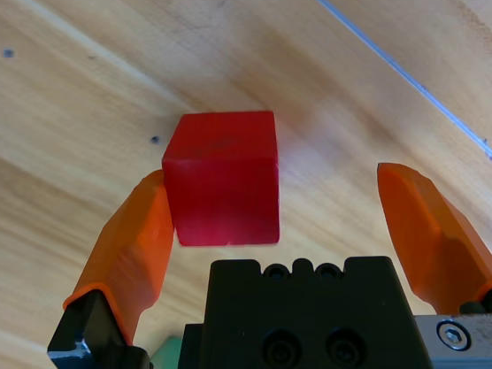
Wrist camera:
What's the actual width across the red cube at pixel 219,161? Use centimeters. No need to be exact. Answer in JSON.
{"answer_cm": 4}
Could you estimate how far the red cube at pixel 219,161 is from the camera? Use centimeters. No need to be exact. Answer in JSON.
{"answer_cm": 12}
